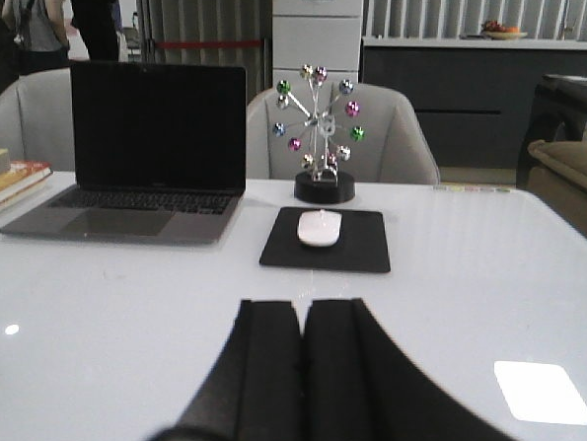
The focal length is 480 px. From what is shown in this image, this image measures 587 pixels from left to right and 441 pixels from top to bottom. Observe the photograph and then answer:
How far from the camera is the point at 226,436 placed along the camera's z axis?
7.2cm

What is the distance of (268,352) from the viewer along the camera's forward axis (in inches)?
3.67

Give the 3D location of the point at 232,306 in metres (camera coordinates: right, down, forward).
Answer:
(-0.065, 0.091, 0.518)

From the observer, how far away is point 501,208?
802mm

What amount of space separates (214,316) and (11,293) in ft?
0.753

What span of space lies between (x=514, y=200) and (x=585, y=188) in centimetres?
70.3

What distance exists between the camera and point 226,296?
1.762 ft

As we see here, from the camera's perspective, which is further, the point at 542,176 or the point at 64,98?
the point at 542,176

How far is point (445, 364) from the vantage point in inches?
17.15

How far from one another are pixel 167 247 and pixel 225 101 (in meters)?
0.289

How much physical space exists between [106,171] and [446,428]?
0.862 m

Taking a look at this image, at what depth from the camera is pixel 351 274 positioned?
0.586 m

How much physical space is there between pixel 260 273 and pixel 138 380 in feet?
0.680

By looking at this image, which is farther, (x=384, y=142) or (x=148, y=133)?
(x=384, y=142)

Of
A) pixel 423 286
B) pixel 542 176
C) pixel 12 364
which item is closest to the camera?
pixel 12 364

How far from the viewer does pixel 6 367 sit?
16.72 inches

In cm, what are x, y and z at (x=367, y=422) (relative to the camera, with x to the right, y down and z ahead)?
(1.2, 3.2, 7.9)

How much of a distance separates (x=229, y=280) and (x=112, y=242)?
0.194 meters

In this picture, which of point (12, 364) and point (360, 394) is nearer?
point (360, 394)

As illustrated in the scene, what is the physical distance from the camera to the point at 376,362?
0.089 meters

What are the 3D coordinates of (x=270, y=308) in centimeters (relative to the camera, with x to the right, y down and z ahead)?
(-0.5, 2.0, 11.0)

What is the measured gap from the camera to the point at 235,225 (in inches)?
28.45

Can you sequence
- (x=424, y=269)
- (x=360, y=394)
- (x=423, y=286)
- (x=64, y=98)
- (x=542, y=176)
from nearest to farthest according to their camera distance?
(x=360, y=394) → (x=423, y=286) → (x=424, y=269) → (x=64, y=98) → (x=542, y=176)
